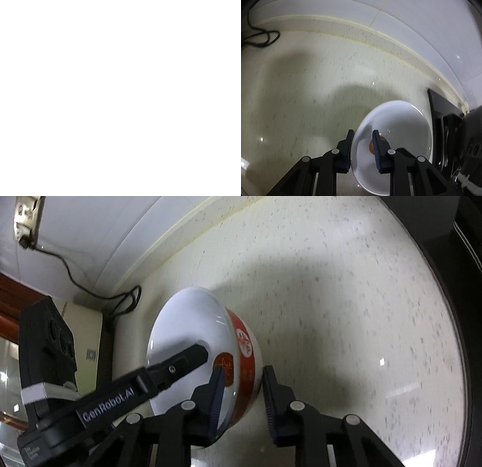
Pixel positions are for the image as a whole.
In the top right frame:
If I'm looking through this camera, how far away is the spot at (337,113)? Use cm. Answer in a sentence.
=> It's about 12 cm away.
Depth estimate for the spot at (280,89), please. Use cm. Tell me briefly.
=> Somewhere near 10 cm.
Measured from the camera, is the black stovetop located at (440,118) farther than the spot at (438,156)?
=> Yes
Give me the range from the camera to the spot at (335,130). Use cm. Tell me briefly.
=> Approximately 11 cm.
